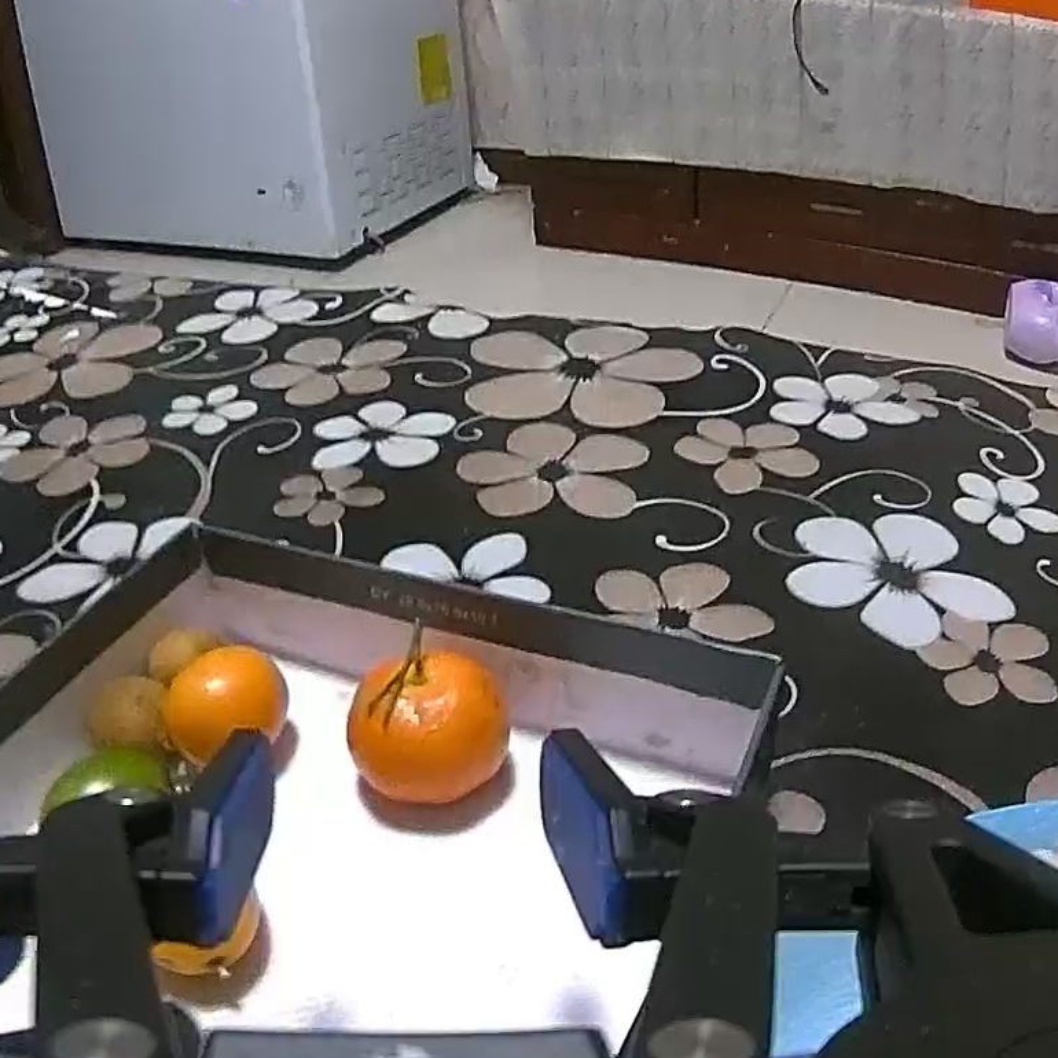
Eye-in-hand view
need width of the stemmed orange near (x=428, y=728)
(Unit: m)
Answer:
0.041 m
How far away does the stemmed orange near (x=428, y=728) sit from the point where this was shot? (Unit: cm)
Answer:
Roughly 23.2 cm.
